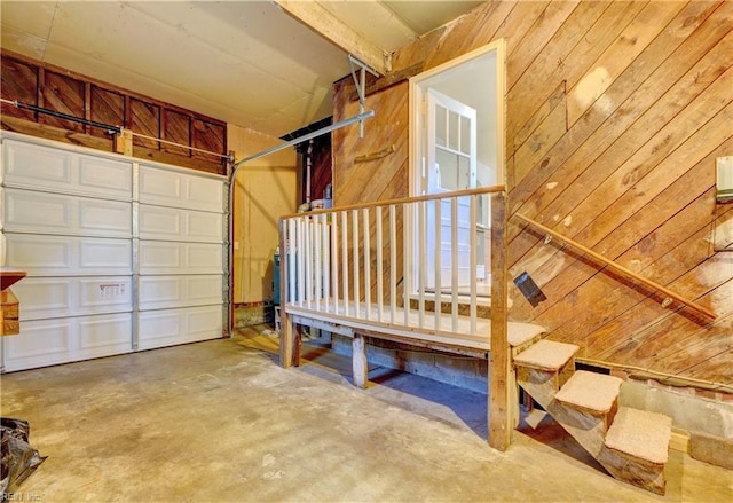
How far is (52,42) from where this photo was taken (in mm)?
3266

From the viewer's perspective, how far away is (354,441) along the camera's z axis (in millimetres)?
2062

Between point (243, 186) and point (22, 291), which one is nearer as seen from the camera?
point (22, 291)

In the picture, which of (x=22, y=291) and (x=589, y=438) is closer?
(x=589, y=438)

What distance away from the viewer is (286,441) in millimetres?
2059

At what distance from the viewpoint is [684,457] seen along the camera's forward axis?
1.91 metres

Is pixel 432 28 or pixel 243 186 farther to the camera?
pixel 243 186

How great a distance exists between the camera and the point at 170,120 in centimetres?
451

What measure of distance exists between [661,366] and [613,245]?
78cm

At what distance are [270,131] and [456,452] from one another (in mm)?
5130

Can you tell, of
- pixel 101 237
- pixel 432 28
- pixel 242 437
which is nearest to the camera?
pixel 242 437

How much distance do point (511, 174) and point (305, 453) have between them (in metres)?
2.41

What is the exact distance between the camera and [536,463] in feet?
6.05

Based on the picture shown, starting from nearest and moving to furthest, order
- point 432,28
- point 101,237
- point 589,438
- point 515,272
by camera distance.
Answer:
point 589,438 → point 515,272 → point 432,28 → point 101,237

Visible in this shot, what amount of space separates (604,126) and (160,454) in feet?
11.1

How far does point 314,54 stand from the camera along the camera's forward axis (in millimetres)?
3488

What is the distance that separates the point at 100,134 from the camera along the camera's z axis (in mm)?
3930

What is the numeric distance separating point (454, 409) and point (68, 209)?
169 inches

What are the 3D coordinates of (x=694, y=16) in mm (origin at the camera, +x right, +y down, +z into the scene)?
(1910, -1366, 1979)

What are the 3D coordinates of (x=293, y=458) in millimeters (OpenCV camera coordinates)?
(-403, 1149, 1885)

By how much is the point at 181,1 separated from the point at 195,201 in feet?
7.89

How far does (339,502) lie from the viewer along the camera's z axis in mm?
1548

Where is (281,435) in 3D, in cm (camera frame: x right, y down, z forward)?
(-53, 115, 212)
